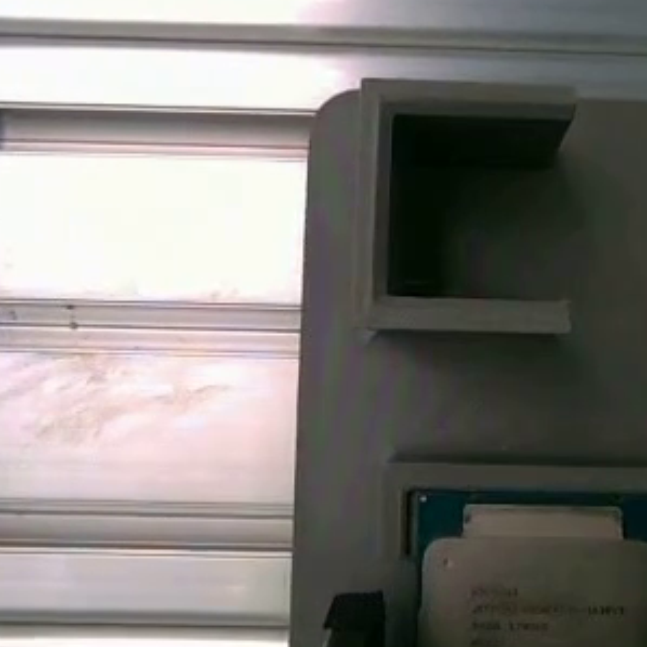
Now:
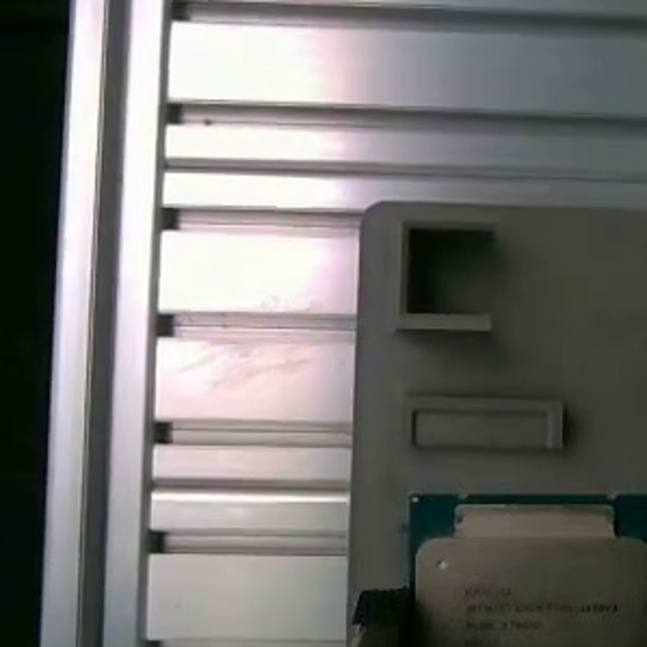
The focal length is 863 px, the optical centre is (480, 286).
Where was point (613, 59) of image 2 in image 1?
out of view
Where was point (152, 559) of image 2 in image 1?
out of view
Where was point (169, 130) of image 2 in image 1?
out of view
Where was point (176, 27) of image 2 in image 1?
out of view
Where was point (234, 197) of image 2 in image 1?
[83, 88]
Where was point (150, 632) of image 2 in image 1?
out of view
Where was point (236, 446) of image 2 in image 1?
[80, 548]
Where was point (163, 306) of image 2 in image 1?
out of view
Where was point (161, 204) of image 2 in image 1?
out of view
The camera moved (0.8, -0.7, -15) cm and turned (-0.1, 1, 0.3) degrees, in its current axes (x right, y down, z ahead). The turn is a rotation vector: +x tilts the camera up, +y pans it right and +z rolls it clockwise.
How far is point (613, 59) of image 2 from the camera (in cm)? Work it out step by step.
In image 1: out of view, so can't triangulate
Depth by eye ≈ 33.3 cm
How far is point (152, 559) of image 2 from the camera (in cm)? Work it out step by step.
In image 1: out of view, so can't triangulate
Depth by eye ≈ 31.4 cm
